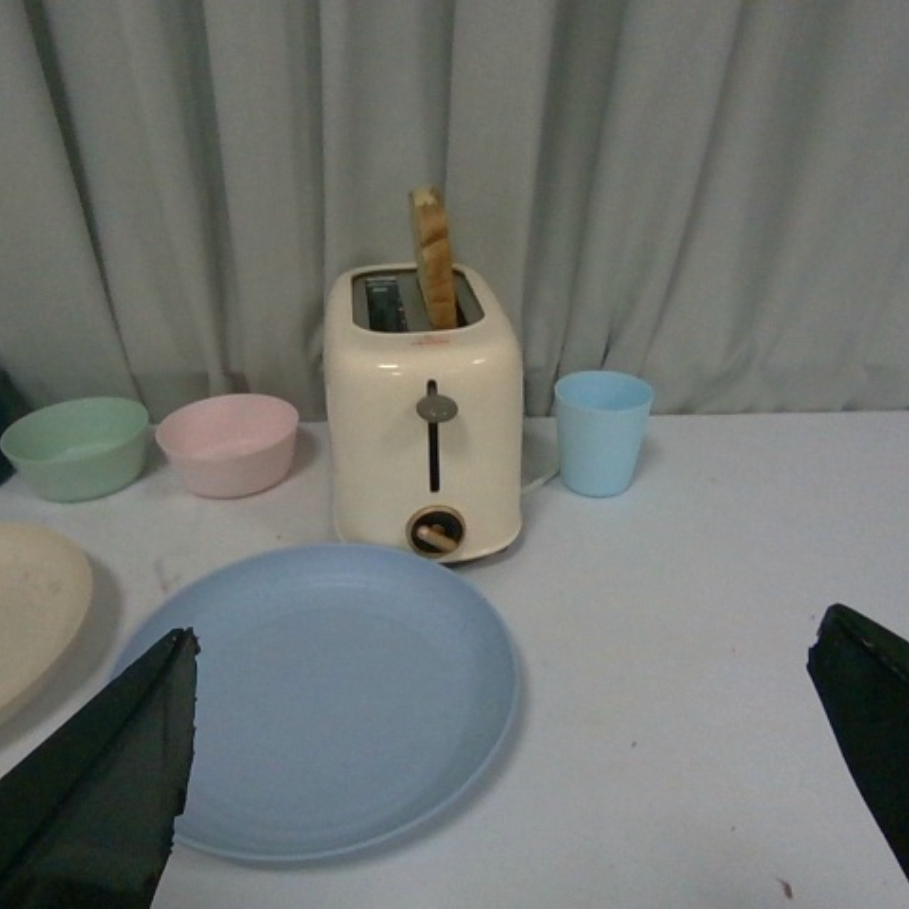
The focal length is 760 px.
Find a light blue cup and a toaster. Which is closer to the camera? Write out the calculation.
Light blue cup: at (608, 436), depth ~ 57.3 cm
Toaster: at (423, 398), depth ~ 45.1 cm
Depths: 45.1 < 57.3
Closer to the camera: toaster
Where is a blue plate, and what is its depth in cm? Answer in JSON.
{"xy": [360, 671], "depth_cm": 44.2}
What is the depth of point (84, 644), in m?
0.47
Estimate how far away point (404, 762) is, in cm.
38.5
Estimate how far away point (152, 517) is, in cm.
59.8
